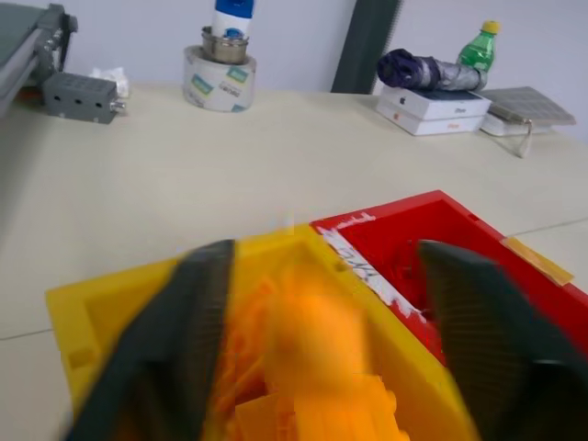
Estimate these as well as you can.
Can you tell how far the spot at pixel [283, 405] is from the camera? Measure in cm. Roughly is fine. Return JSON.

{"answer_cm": 13}

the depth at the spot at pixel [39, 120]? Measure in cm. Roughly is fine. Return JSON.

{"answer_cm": 37}

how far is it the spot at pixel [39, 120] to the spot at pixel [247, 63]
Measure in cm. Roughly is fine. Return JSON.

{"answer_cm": 24}

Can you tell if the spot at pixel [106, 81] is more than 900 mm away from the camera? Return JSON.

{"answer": false}

